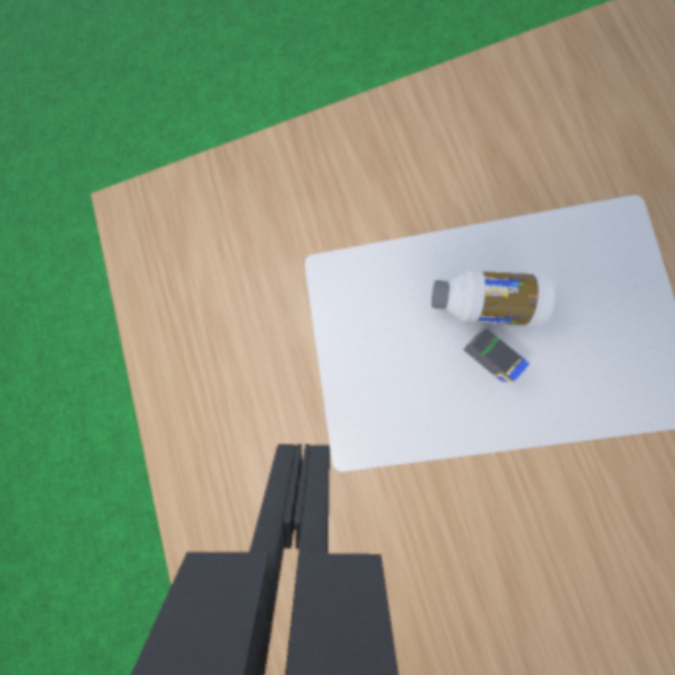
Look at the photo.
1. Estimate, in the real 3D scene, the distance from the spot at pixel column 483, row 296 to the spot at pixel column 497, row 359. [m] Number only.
0.06
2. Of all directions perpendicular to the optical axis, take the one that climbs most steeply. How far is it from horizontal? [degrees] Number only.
11
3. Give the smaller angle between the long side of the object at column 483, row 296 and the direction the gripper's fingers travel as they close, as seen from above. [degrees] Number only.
5
